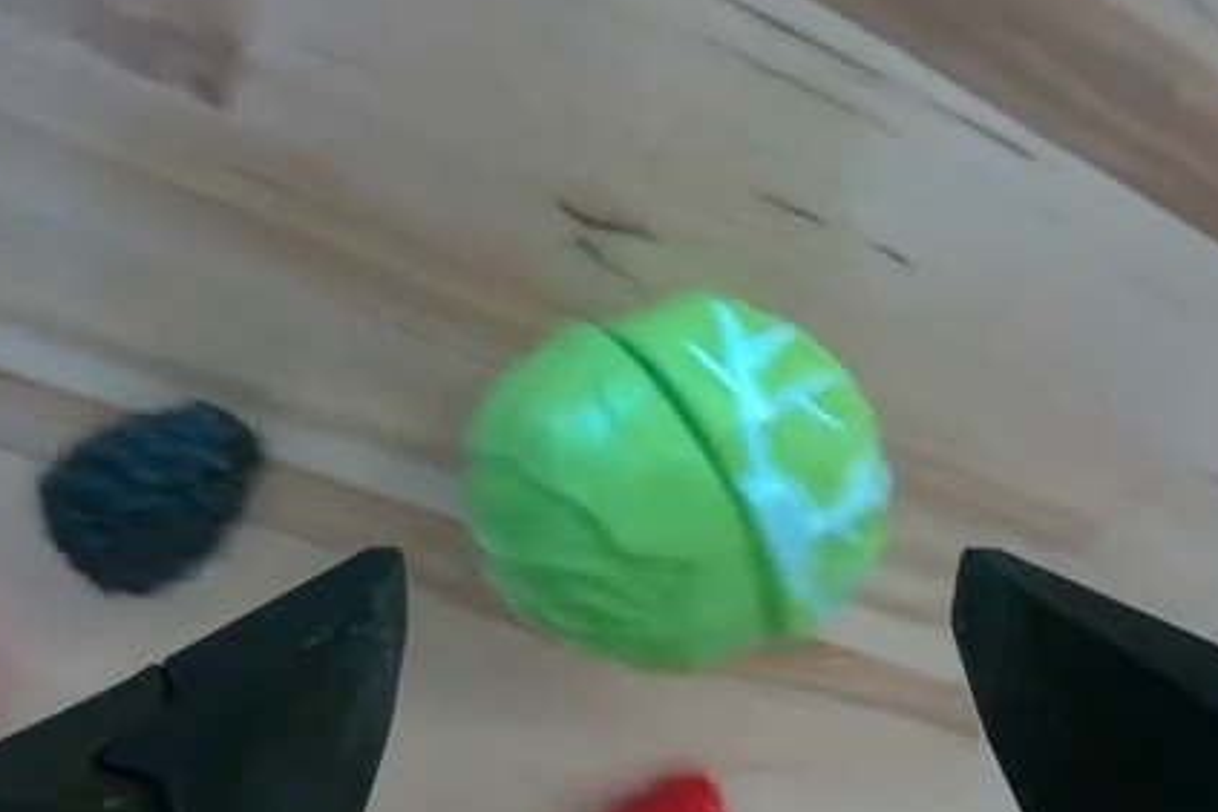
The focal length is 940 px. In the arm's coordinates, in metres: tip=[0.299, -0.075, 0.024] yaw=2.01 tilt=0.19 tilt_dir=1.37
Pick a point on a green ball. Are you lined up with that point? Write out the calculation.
Green ball: pixel (675, 479)
Going straight down, the gripper lands at: (704, 596)
Offset right in the image ≈ -0.004 m
Offset up in the image ≈ 0.016 m
Image right, in the arm's axes = (cos(yaw), sin(yaw)) = (cos(2.01), sin(2.01)) = (-0.425, 0.905)
Image up, in the arm's axes = (-sin(yaw), cos(yaw)) = (-0.905, -0.425)
Move = offset right × image right + offset up × image up = -0.004 × (-0.425, 0.905) + 0.016 × (-0.905, -0.425) = (-0.013, -0.010) m
New position = tip + move = (0.299, -0.075) + (-0.013, -0.010) = (0.286, -0.085) m
Length of the move = √((-0.013)² + (-0.010)²) = 0.016 m
Lined up (within 0.02 m)? 0.016 < 0.02, so yes
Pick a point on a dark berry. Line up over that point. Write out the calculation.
Dark berry: pixel (154, 496)
Going straight down, the gripper lands at: (704, 596)
Offset right in the image ≈ -0.066 m
Offset up in the image ≈ 0.007 m
Image right, in the arm's axes = (cos(yaw), sin(yaw)) = (cos(2.01), sin(2.01)) = (-0.425, 0.905)
Image up, in the arm's axes = (-sin(yaw), cos(yaw)) = (-0.905, -0.425)
Move = offset right × image right + offset up × image up = -0.066 × (-0.425, 0.905) + 0.007 × (-0.905, -0.425) = (0.022, -0.063) m
New position = tip + move = (0.299, -0.075) + (0.022, -0.063) = (0.321, -0.138) m
Length of the move = √(0.022² + (-0.063)²) = 0.067 m
Lined up before moving (within 0.02 m)? 0.067 ≥ 0.02, so no
